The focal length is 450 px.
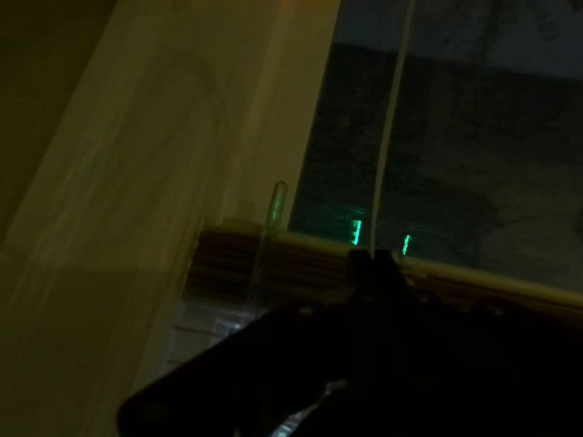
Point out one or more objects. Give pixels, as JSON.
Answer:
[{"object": "clear rod", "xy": [276, 207]}, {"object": "slender cord", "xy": [388, 121]}]

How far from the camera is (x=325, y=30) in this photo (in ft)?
1.188

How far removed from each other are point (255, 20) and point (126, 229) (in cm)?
19.0

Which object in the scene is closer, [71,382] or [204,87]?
[71,382]

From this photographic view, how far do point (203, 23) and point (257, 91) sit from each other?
67mm

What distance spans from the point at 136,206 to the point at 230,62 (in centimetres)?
12.9

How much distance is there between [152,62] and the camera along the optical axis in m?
0.310

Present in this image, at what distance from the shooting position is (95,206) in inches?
10.55

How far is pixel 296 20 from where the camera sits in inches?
14.34

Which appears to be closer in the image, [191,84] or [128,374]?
[128,374]

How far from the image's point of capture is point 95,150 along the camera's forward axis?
0.913ft

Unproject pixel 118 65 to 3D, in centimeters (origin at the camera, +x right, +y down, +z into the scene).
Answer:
(-11.6, -10.2, 29.8)

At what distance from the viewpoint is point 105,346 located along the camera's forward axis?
0.788 feet

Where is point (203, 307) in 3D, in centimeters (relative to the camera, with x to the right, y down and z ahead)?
(-5.3, 5.4, 27.0)

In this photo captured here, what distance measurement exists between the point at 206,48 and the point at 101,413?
9.72 inches

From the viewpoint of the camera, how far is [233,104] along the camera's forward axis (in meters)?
0.315

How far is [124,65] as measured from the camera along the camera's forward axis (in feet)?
0.986

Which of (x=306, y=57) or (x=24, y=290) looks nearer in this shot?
(x=24, y=290)
